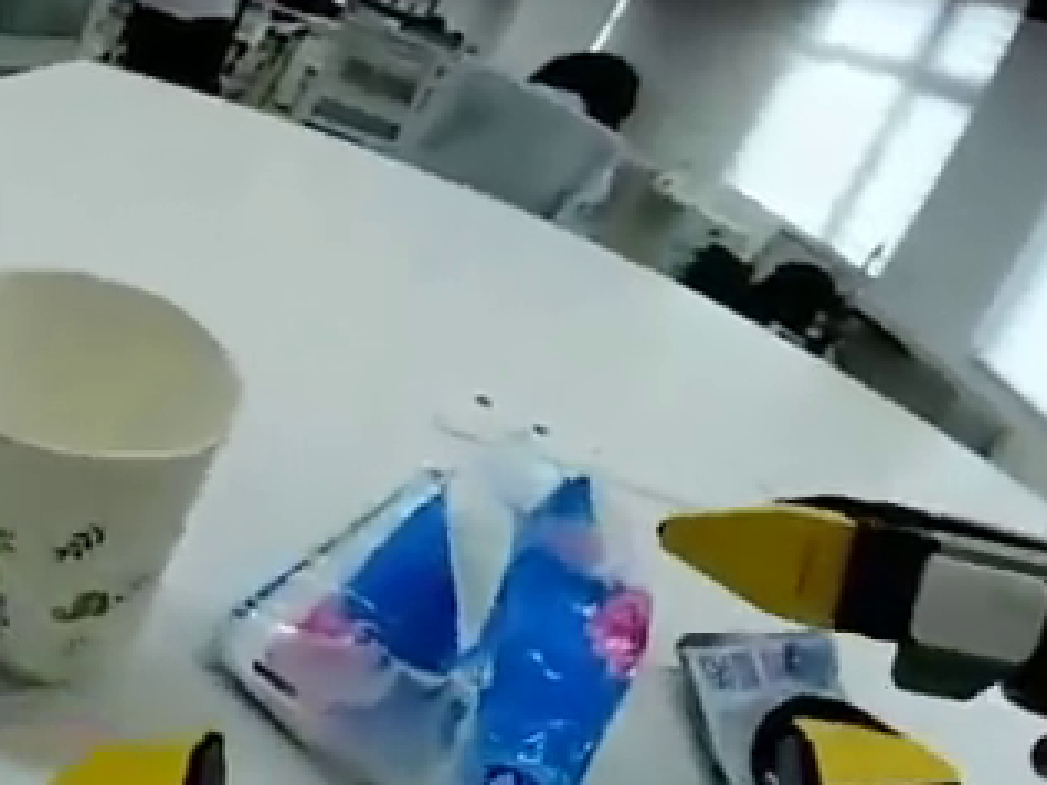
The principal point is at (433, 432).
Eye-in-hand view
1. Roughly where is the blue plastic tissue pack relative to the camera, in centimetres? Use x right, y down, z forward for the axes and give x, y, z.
(-0.9, 6.1, 15.7)
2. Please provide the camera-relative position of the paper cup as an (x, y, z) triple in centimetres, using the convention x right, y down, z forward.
(-10.0, -1.0, 15.2)
